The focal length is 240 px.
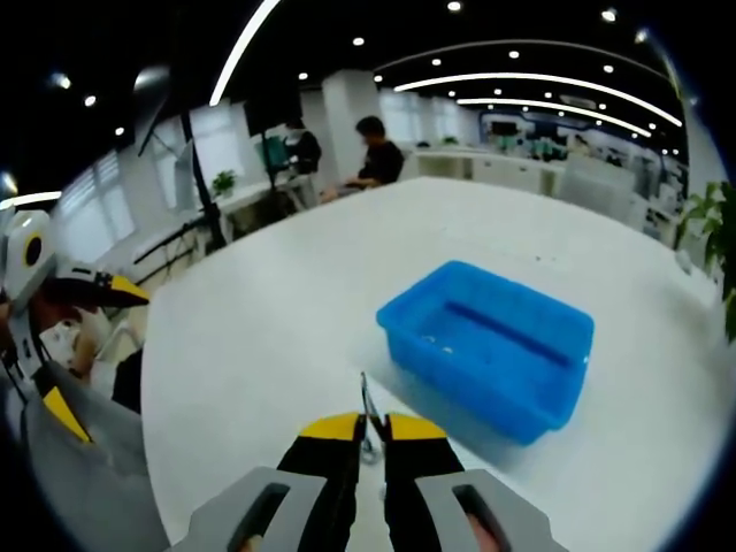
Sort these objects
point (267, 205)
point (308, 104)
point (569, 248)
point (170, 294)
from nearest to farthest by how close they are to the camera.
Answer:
point (569, 248) < point (170, 294) < point (267, 205) < point (308, 104)

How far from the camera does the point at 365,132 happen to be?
60.93 inches

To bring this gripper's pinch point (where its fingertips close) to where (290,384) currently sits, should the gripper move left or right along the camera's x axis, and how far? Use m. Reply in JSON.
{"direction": "left", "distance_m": 0.083}

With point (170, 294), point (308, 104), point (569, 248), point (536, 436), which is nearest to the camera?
point (536, 436)

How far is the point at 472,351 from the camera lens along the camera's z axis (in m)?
0.22

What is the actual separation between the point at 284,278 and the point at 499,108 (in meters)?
5.90

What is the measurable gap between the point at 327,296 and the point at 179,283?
1.441ft

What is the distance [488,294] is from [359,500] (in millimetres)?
221

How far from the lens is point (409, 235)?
46.5 centimetres

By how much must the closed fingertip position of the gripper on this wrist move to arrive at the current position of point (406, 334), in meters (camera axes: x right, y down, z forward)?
(0.022, -0.030, 0.055)

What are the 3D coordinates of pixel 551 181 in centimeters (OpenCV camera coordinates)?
(197.4, -122.4, 192.5)

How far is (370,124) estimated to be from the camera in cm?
150.6

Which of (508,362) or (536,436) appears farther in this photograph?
(508,362)

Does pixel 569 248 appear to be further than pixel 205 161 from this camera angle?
No

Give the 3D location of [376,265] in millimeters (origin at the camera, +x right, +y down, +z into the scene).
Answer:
(8, -43, 383)

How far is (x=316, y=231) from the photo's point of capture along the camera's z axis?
0.56m

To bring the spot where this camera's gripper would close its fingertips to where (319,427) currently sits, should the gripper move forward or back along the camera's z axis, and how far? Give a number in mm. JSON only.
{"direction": "back", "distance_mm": 43}

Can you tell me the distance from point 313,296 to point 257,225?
2.36 meters

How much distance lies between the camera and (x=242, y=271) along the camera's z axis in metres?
0.45

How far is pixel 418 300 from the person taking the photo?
23.3 centimetres

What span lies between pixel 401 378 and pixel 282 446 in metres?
0.12

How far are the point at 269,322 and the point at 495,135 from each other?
496.1cm

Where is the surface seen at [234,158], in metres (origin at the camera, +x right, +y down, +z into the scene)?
(-2.209, -2.159, 3.016)

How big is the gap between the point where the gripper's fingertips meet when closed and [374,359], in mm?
105

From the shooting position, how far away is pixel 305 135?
194.9cm

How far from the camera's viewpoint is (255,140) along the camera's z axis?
122.02 inches

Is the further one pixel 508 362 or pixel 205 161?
pixel 205 161
